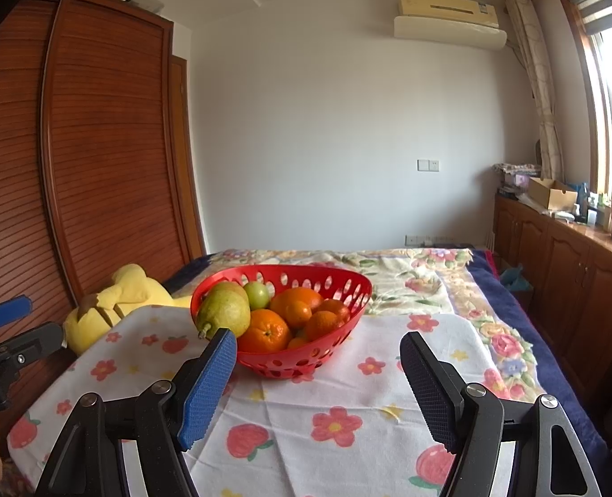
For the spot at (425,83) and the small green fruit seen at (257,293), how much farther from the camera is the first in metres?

1.24 meters.

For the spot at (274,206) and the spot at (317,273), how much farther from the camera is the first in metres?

1.79 meters.

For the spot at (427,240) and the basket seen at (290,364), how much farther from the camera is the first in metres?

1.79 meters.

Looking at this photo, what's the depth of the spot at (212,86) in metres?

1.97 meters.

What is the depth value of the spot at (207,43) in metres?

1.83 meters.

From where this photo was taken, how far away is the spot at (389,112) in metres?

1.80 meters.

